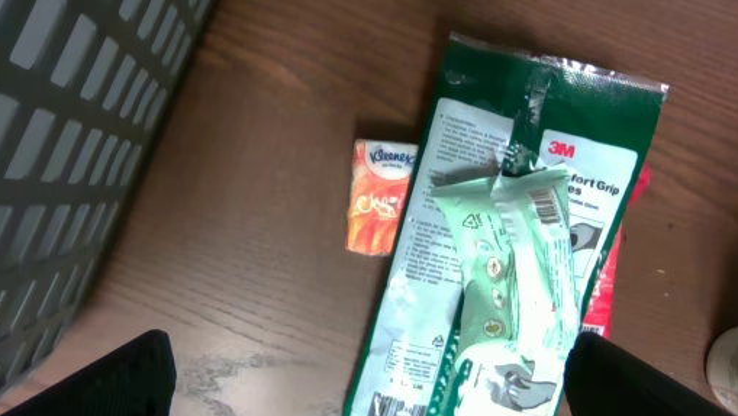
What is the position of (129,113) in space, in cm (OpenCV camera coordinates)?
(-12.2, -4.8, 23.7)

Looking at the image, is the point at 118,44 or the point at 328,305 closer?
the point at 118,44

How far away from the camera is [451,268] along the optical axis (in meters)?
0.306

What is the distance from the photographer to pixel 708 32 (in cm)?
36.3

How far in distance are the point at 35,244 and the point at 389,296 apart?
0.195 meters

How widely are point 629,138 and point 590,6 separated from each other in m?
0.129

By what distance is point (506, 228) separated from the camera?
0.276m

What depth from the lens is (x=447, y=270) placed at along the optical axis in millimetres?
306

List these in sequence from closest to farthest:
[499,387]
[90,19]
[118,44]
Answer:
[90,19]
[118,44]
[499,387]

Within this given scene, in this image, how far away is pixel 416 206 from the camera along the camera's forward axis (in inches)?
11.92

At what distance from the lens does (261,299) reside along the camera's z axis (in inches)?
13.00

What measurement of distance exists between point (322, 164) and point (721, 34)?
1.080 ft

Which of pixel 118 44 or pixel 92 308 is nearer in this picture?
pixel 118 44

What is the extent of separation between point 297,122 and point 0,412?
278 millimetres

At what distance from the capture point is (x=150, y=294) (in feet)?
1.062

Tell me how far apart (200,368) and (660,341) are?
13.22 inches

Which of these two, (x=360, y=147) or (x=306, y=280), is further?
(x=306, y=280)

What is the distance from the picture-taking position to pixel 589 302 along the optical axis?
30.9 centimetres

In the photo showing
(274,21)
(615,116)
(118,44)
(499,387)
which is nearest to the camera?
(118,44)

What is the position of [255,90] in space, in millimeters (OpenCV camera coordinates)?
(-80, -83, 331)

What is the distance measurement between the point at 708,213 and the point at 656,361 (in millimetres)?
120

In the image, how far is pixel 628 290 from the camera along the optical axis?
1.159 ft

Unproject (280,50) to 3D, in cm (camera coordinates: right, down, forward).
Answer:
(-6.3, -11.3, 33.3)
